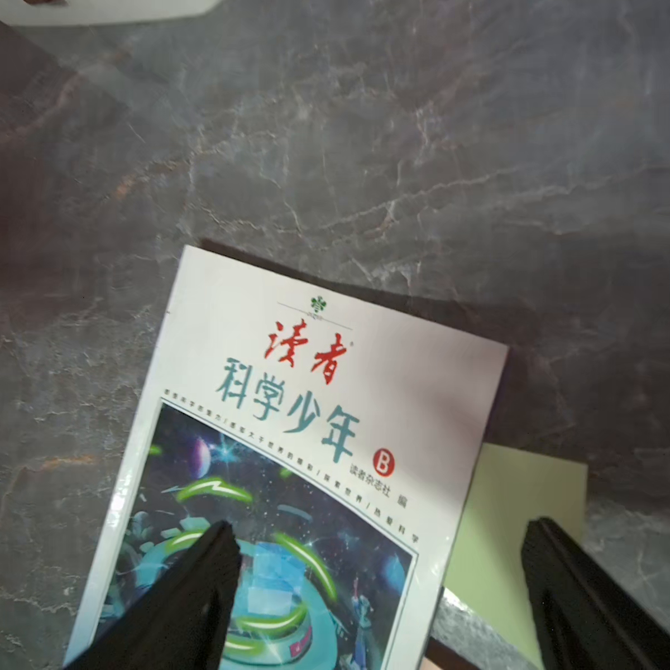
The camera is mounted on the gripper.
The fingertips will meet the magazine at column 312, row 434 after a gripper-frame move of 33 mm to the left, 39 mm down and 82 mm forward.
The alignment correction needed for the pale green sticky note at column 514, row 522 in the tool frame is 55 mm to the right and 46 mm down.
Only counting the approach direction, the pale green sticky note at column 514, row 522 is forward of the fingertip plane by 42 mm.
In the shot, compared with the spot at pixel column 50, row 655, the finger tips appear higher.
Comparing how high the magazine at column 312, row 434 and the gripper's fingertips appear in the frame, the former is higher.
